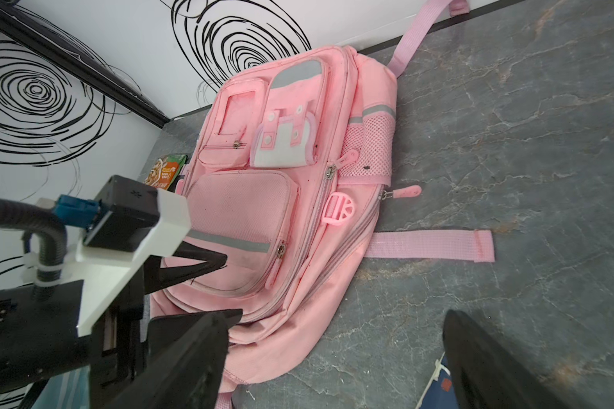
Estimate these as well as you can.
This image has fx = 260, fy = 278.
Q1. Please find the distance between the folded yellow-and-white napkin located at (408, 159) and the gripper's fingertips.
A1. Not in this picture.

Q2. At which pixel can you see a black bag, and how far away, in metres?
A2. Not in view.

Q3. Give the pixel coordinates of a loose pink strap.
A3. (429, 246)

